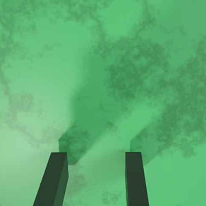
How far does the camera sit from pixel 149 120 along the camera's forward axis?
0.169 metres

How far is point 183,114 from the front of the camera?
16.6 centimetres

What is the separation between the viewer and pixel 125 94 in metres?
0.164

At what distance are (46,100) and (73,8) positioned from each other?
50mm

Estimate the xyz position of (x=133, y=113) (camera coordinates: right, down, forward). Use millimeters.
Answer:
(17, 6, 168)

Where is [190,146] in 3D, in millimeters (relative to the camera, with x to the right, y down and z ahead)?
(49, 25, 173)

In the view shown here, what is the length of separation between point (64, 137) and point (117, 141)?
0.030m

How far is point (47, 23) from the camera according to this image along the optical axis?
15.3 centimetres

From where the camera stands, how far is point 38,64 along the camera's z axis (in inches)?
6.34

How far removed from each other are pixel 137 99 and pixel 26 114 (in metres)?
0.061

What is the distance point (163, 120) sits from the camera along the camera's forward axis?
16.9 cm

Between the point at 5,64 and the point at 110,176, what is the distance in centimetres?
8.6

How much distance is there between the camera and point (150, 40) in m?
0.153

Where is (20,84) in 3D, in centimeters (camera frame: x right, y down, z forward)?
(-4.4, -1.0, 16.5)

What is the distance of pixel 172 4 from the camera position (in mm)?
147

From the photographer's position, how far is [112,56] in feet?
0.516
